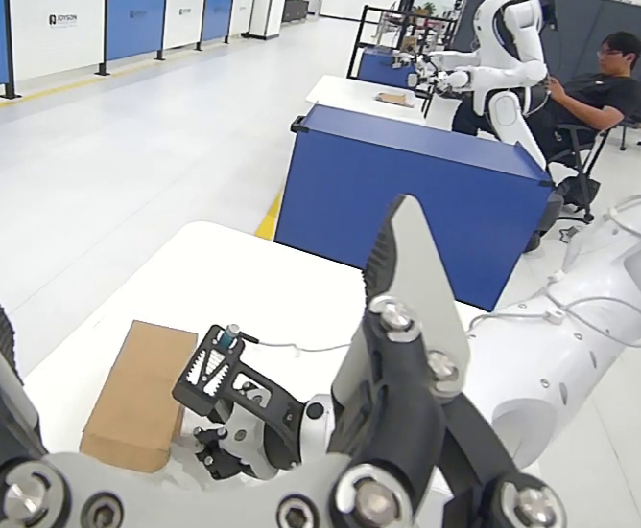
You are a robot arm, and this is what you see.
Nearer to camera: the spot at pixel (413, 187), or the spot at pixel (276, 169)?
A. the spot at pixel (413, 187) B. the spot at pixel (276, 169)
A.

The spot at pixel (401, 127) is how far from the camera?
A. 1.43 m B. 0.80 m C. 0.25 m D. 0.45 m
A.

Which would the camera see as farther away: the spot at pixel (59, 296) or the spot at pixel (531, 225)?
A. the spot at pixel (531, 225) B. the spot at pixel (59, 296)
B.

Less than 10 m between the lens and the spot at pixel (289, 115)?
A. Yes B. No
A.

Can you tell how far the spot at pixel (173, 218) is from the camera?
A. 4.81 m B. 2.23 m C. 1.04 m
B.

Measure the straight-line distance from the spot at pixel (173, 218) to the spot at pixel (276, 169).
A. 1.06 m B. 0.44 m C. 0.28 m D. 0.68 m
A.

